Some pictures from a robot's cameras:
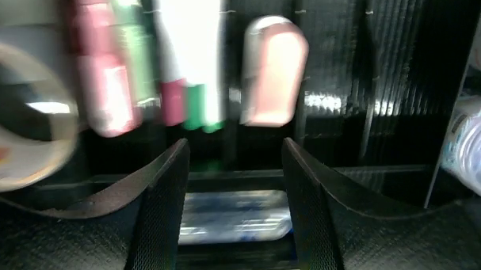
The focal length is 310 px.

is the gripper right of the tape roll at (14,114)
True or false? true
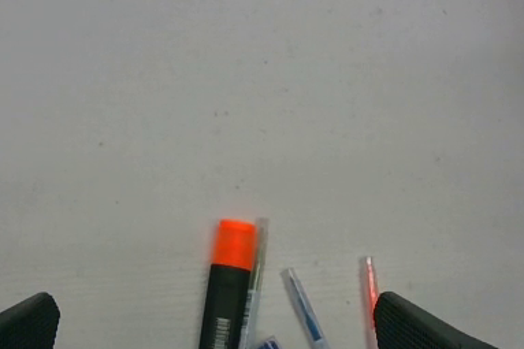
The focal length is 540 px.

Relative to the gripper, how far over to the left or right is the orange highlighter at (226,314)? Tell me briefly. Best guess: 0.001 m right.
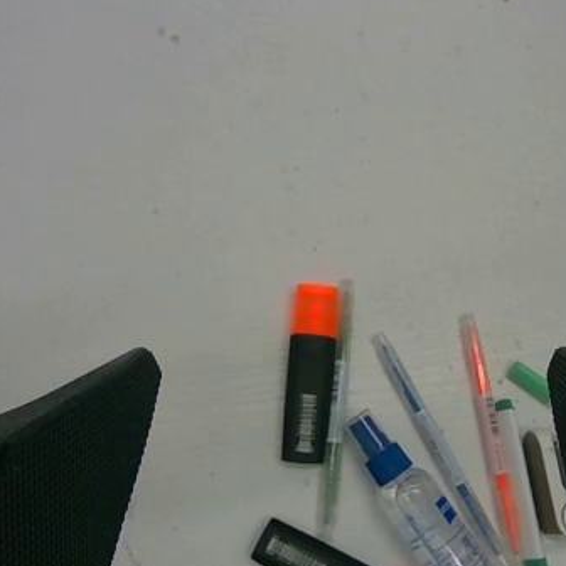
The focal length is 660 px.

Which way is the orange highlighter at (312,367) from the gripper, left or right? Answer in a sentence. I'm going with left.
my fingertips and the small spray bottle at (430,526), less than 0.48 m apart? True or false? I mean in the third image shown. true
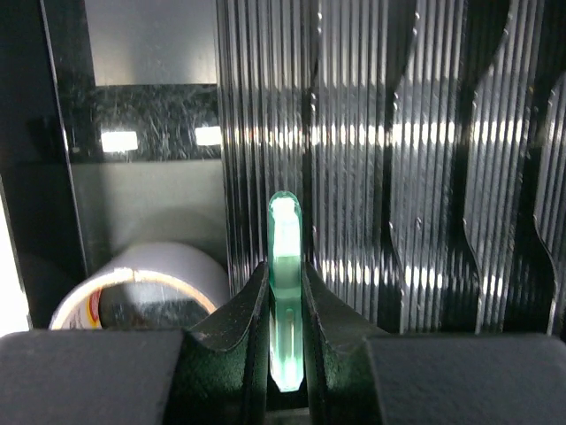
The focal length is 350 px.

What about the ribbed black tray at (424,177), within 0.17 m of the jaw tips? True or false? true
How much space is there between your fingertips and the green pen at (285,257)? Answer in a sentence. That's about 0.016 m.
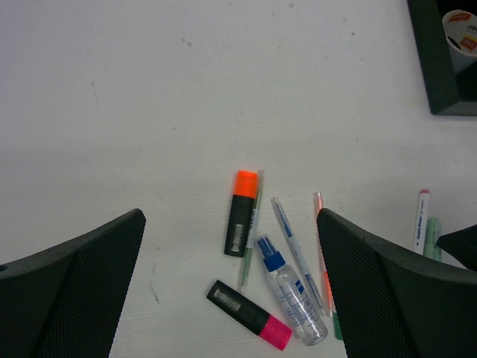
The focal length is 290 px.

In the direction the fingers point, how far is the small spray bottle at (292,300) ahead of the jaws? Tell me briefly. 0.035 m forward.
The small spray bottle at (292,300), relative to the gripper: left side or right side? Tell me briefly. My answer: right.
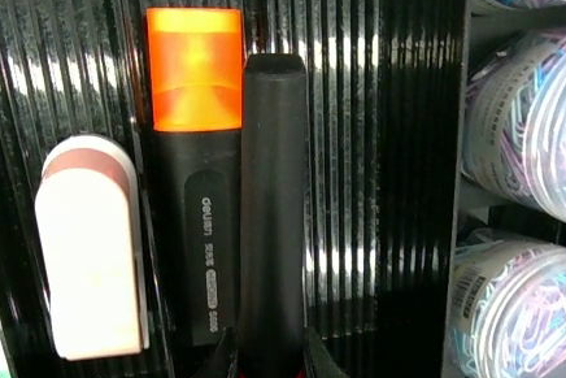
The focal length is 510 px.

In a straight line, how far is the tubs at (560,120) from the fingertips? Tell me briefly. Roughly 0.103 m.
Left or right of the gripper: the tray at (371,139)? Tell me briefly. Right!
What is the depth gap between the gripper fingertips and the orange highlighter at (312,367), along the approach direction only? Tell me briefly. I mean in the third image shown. Something like 0.134 m.
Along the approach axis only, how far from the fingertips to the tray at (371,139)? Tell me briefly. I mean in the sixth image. 0.065 m in the pointing direction.
